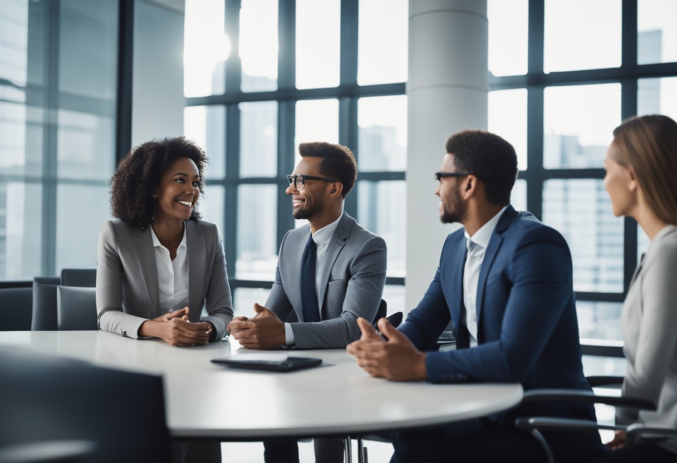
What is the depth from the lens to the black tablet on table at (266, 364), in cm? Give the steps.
Opposite edges: (211, 363), (322, 360)
True span across the line of sight ≈ 32.3 cm
Span in the image = sqrt((322 - 211)^2 + (363 - 360)^2) = 111 px
Focal length ≈ 610 px
Depth = focal length * true span / span in the image = 610 * 32.3 / 111 = 177.5 cm
